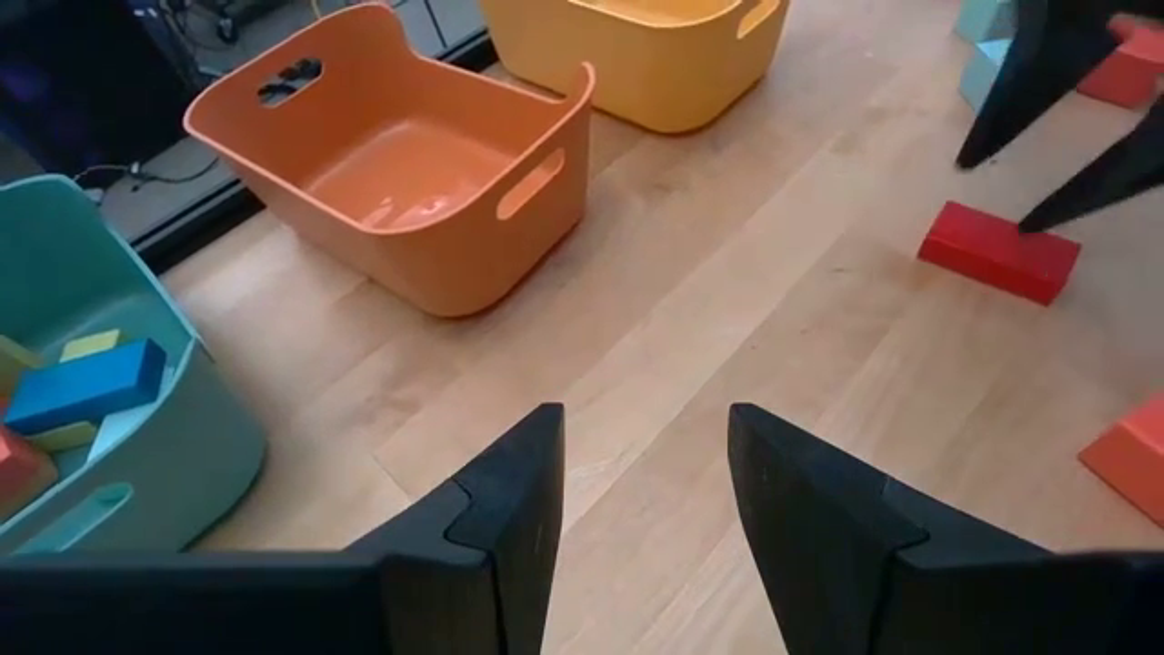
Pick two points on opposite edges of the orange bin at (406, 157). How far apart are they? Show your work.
Actual size ≈ 22.1 cm
Edges: (196, 99), (583, 210)
Size in the image = √((583 - 196)² + (210 - 99)²) = 403 px
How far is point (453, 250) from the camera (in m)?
0.255
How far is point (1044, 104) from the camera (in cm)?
25.3
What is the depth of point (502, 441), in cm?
8.7
